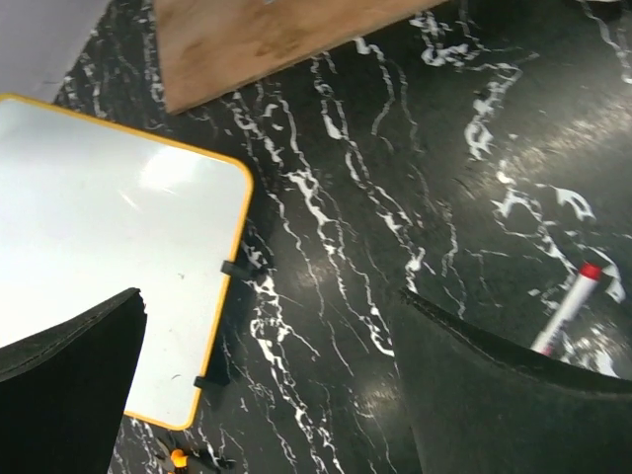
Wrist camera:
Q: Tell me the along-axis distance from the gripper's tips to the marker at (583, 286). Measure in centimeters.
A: ~7.0cm
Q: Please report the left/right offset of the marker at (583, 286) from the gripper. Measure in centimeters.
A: Right 20.5cm
